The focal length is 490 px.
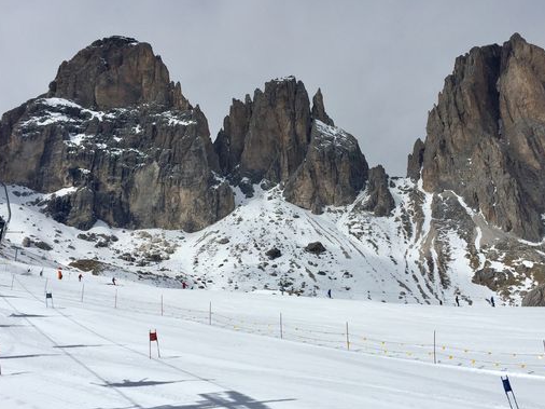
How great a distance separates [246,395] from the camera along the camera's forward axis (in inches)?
554

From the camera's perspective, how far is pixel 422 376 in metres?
17.7

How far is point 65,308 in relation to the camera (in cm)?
3525

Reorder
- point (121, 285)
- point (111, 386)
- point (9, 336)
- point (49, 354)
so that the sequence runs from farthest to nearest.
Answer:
point (121, 285), point (9, 336), point (49, 354), point (111, 386)

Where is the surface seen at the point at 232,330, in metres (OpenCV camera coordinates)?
(-2.49, 7.80, 30.37)

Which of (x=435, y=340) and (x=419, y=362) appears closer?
(x=419, y=362)

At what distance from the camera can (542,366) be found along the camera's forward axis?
1985 cm

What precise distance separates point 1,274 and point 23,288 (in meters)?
12.1

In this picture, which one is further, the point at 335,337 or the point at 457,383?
the point at 335,337

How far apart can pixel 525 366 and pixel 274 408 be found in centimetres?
1271

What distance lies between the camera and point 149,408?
1242 cm

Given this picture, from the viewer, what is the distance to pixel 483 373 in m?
18.5

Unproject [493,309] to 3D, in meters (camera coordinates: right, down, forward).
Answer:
(17.83, 8.41, 39.12)

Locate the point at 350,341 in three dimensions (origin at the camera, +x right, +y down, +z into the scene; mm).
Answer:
(4420, 7721, 27592)

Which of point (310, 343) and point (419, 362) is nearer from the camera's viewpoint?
point (419, 362)

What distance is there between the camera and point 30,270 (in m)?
62.6

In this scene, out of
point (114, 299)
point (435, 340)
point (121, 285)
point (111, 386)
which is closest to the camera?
point (111, 386)

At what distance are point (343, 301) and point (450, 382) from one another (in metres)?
30.0

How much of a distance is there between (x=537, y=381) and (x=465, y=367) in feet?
10.5

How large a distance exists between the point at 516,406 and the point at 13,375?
49.1ft

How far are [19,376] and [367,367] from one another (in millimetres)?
12439

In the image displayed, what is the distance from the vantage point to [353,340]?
91.5 ft

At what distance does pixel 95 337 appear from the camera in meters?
24.7
